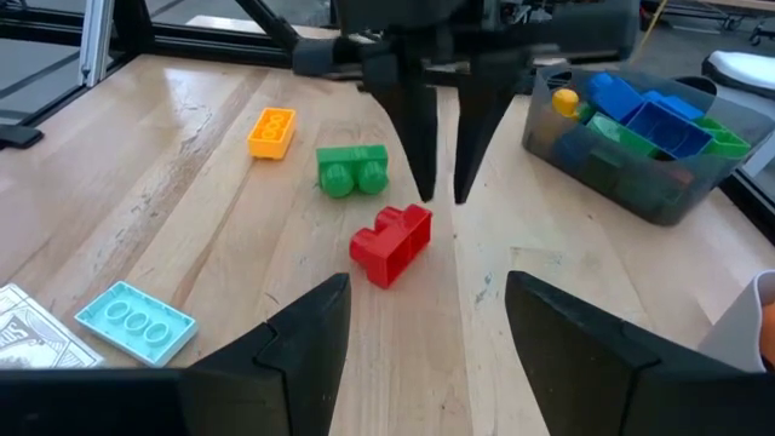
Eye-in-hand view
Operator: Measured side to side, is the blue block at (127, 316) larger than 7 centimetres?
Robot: No
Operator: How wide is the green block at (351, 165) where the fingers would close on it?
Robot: Something like 3.6 centimetres.
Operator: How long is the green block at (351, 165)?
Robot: Best guess, 5.9 centimetres.
